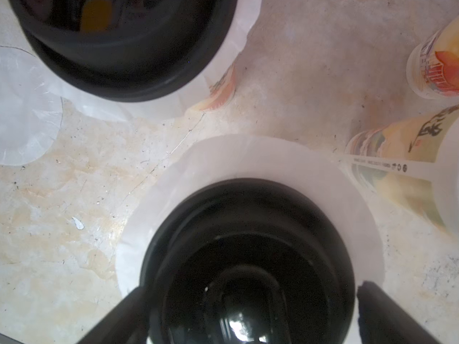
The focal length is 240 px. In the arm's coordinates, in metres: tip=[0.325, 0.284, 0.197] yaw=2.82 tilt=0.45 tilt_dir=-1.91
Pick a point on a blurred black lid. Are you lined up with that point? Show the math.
Blurred black lid: pixel (248, 274)
Where the gripper would land: (253, 306)
Offset right in the picture ≈ -0.002 m
Offset up in the picture ≈ 0.015 m
Picture right, in the arm's axes = (cos(yaw), sin(yaw)) = (cos(2.82), sin(2.82)) = (-0.949, 0.316)
Picture up, in the arm's axes = (-sin(yaw), cos(yaw)) = (-0.316, -0.949)
Move = offset right × picture right + offset up × picture up = -0.002 × (-0.949, 0.316) + 0.015 × (-0.316, -0.949) = (-0.003, -0.015) m
New position = tip + move = (0.325, 0.284) + (-0.003, -0.015) = (0.322, 0.269) m
Distance to move = √((-0.003)² + (-0.015)²) = 0.015 m
Lined up (within 0.02 m)? 0.015 < 0.02, so yes
